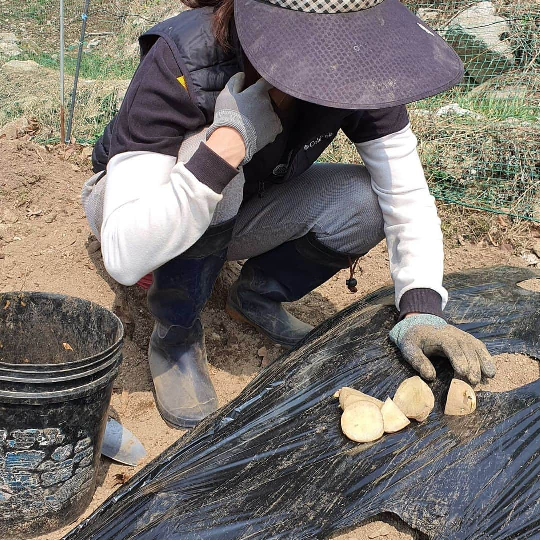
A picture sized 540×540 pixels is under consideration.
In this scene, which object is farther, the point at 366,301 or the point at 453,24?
the point at 453,24

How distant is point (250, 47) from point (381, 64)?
24cm

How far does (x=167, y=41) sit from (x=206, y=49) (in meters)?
0.09

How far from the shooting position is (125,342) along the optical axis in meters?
1.99

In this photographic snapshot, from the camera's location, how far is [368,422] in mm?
1084

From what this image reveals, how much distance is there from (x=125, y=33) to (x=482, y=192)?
4904 millimetres

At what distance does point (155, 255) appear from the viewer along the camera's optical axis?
124cm

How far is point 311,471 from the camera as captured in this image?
1.02m

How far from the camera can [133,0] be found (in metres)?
7.29

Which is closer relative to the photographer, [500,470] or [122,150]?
[500,470]

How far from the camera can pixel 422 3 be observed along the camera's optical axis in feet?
14.8

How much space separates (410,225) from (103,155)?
0.90 m

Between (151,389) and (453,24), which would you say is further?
(453,24)

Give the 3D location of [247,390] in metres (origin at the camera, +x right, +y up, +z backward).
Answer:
(-0.06, -0.30, -1.40)

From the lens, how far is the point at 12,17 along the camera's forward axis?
745 centimetres

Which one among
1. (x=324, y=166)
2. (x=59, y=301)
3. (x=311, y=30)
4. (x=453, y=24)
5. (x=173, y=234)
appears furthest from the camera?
(x=453, y=24)

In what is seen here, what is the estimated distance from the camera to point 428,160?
9.98ft

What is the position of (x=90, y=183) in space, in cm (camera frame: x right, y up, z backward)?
(-51, 25, -163)

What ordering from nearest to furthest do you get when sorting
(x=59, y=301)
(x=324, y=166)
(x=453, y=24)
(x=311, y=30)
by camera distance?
(x=311, y=30), (x=59, y=301), (x=324, y=166), (x=453, y=24)

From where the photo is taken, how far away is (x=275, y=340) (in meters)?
1.96

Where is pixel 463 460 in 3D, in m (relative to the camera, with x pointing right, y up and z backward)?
(0.35, -0.34, -1.03)

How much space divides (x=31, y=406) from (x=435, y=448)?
2.63 ft

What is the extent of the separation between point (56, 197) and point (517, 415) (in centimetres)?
213
